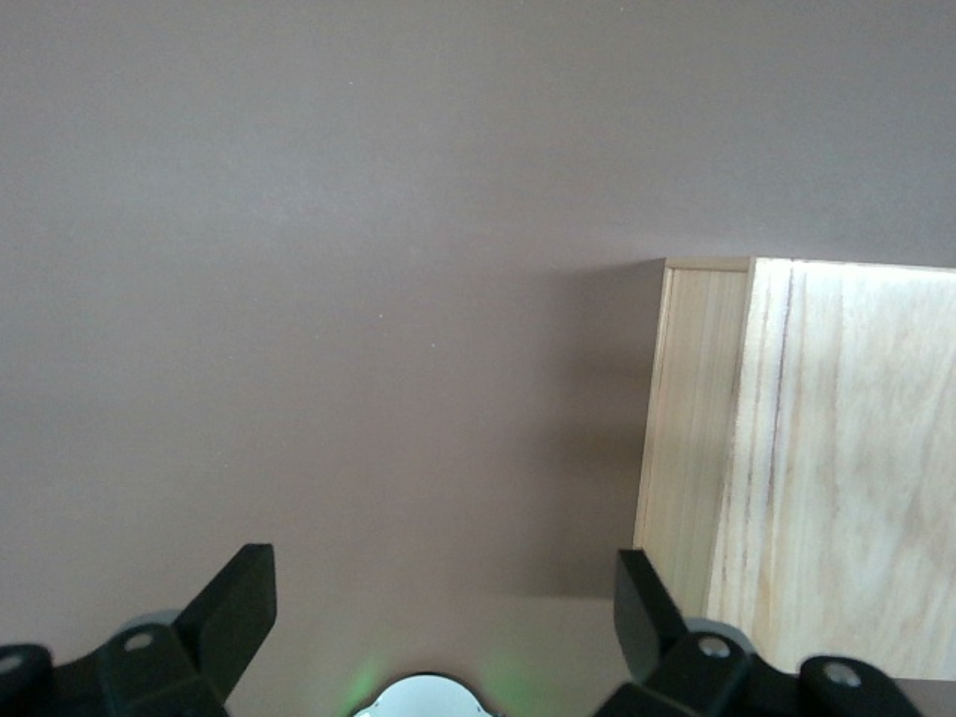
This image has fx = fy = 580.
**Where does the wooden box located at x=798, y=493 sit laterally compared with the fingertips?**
right: 262 millimeters

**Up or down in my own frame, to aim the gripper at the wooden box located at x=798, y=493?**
down

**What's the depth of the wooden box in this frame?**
459 millimeters

